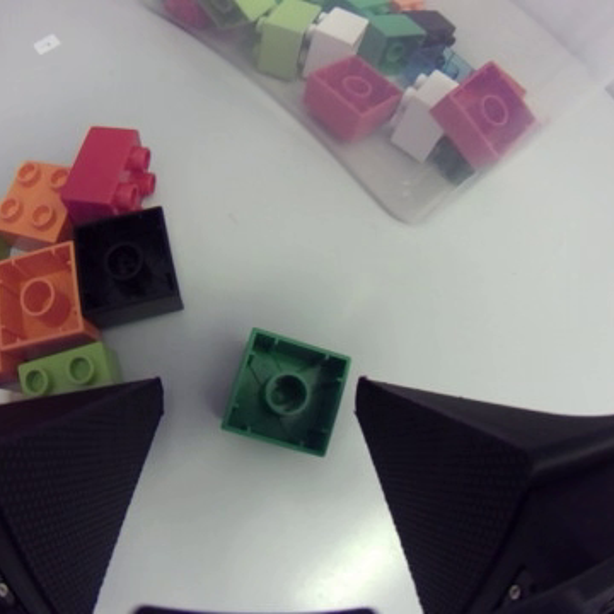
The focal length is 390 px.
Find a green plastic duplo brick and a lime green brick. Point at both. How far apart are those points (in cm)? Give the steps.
Green plastic duplo brick: at (289, 382), depth ≈ 11.3 cm
Lime green brick: at (282, 28), depth ≈ 12.7 cm
Difference across the image ≈ 13.0 cm
Depth difference = 12.7 − 11.3 = 1.4 cm
Distance = √(difference across the image² + depth difference²) = √(13.0² + 1.4²) = 13.1 cm
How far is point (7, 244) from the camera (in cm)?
13.3
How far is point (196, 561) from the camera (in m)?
0.109
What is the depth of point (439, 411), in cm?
6.7
